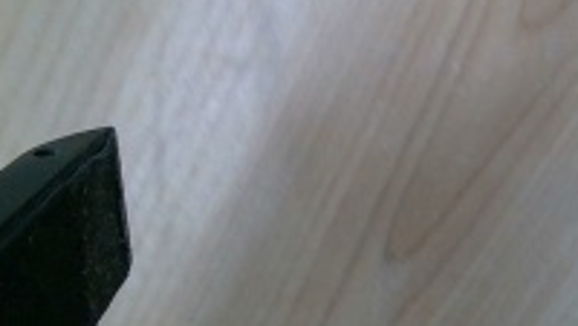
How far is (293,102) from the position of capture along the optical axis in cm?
14.0

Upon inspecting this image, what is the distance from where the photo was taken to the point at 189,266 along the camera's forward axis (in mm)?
154

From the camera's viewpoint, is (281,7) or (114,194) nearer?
(114,194)

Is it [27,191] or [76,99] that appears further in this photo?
[76,99]

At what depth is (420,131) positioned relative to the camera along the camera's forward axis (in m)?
0.136

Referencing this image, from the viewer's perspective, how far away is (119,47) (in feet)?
0.482

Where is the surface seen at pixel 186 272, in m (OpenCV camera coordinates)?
(-0.024, 0.026, 0.155)

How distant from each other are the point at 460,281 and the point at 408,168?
0.029m

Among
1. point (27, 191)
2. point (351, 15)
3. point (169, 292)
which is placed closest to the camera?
point (27, 191)

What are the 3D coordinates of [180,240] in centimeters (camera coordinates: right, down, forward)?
(-2.5, 1.8, 15.3)

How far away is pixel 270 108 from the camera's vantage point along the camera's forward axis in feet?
0.465

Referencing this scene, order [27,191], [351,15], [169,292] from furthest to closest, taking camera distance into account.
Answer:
1. [169,292]
2. [351,15]
3. [27,191]

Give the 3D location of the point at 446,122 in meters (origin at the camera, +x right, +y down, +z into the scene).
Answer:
(0.035, -0.009, 0.134)

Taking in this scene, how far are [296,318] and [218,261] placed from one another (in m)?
0.023

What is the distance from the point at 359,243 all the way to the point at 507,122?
0.043m

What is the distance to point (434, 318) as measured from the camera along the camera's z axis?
0.144 m

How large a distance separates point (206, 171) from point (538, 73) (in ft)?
0.254

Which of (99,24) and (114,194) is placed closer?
(114,194)

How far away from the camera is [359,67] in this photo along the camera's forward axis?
136mm

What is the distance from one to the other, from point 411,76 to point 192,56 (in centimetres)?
4.9

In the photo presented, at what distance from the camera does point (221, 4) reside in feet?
0.458

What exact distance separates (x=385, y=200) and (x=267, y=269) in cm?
3.3

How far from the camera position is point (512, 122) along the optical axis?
131mm
